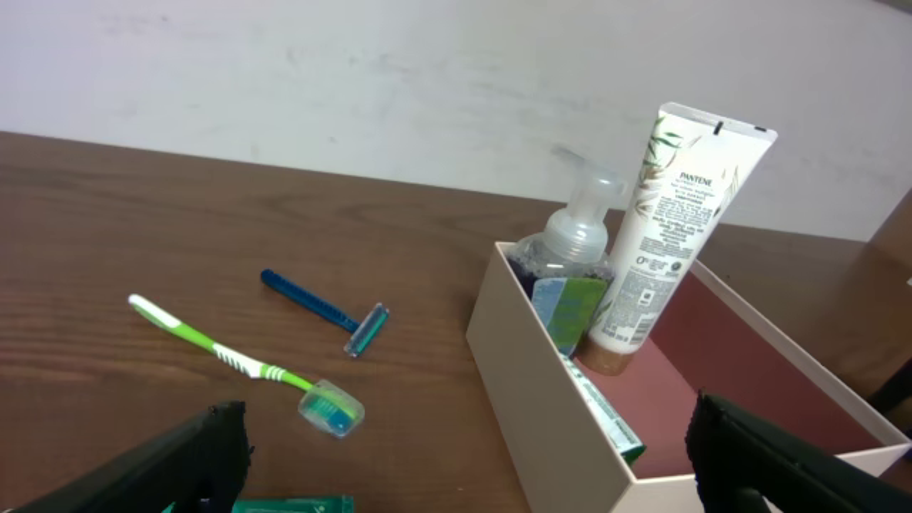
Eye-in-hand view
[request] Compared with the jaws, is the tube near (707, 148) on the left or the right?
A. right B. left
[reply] A.
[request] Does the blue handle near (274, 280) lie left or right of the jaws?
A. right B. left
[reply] B.
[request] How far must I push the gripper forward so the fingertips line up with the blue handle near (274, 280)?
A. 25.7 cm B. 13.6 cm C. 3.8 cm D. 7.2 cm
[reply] A.
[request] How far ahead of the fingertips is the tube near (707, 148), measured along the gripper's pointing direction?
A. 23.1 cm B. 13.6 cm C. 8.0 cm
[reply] A.
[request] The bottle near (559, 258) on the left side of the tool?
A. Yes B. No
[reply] B.
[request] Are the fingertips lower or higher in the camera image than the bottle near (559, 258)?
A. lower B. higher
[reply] A.
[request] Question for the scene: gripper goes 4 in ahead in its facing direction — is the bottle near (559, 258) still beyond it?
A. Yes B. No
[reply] A.
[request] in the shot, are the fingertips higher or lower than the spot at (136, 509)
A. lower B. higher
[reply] B.
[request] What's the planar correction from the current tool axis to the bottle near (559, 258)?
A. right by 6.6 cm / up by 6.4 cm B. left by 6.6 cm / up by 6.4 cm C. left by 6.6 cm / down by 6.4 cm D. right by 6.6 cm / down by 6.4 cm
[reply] D.
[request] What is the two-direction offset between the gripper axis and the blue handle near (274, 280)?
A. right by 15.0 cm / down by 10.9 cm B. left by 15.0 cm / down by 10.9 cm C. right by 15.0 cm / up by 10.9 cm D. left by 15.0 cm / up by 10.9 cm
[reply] B.
